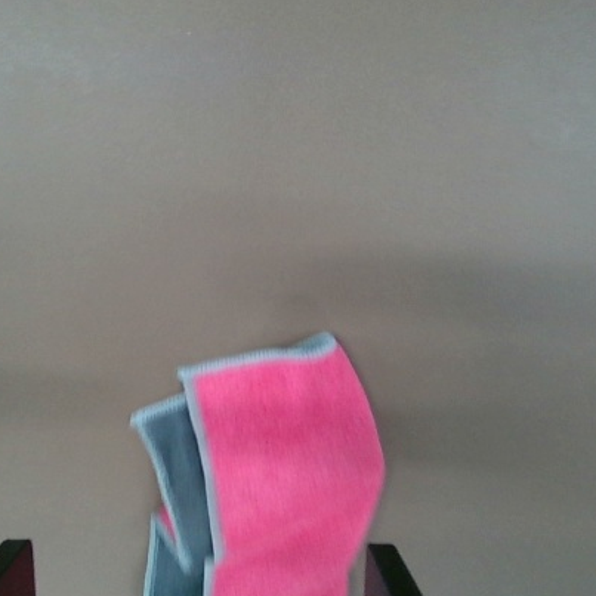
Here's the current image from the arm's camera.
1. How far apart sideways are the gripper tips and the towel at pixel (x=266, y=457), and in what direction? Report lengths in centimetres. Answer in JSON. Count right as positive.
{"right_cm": 2.7}
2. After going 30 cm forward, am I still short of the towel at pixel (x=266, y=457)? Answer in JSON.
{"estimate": false}
